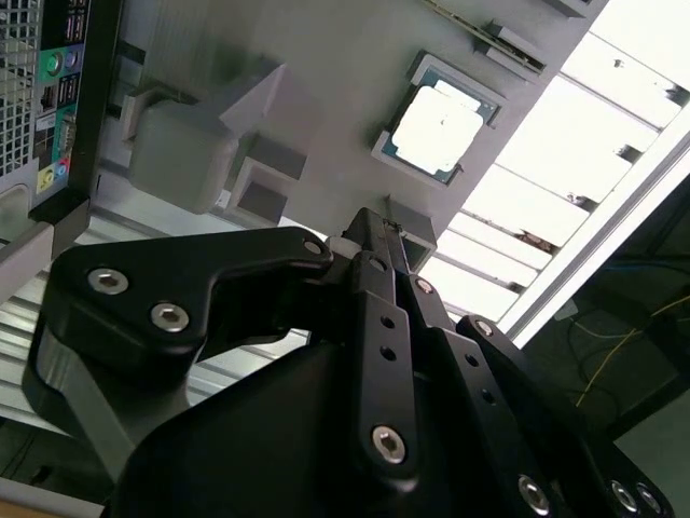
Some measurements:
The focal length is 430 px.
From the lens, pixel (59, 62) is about 8.7 in away.
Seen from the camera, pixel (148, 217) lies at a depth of 12.3 in.
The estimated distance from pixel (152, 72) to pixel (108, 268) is 8.8 in.
